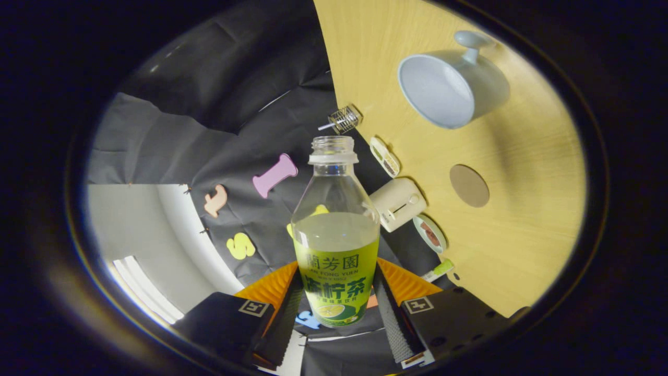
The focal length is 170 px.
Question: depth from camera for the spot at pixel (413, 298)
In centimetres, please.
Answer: The camera is 6.5cm from the spot at pixel (413, 298).

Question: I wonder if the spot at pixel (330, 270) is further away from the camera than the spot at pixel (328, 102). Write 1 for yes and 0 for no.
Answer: 0

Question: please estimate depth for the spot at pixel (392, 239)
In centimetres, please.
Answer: The camera is 76.7cm from the spot at pixel (392, 239).

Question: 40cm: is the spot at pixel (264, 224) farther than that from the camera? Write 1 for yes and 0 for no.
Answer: 1

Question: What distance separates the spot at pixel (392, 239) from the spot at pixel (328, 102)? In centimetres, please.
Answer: It's about 89.5cm.

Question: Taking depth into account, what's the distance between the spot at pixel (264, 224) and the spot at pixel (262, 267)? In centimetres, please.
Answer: Around 36.5cm.

